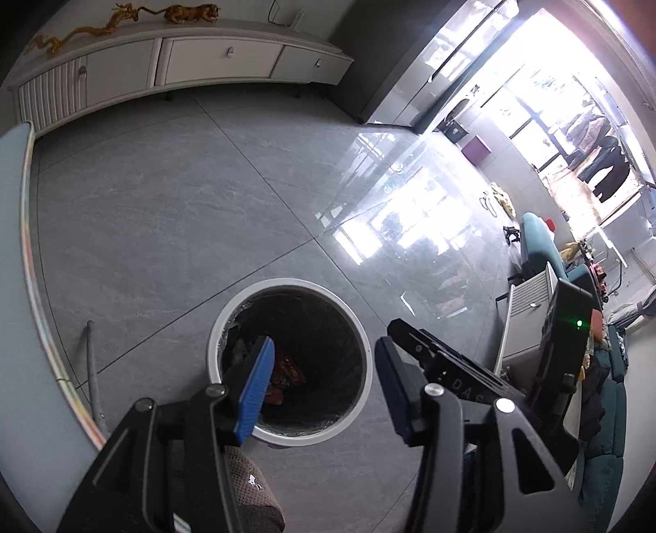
farther from viewpoint the round white-rimmed trash bin seen at x=361, y=361 vs the point at x=509, y=271 = The point at x=509, y=271
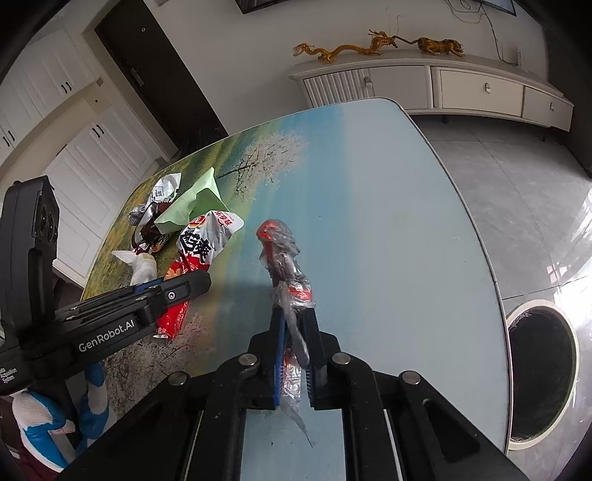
farther from viewpoint the point at x=465, y=187 vs the counter seen at x=388, y=222 = The point at x=465, y=187
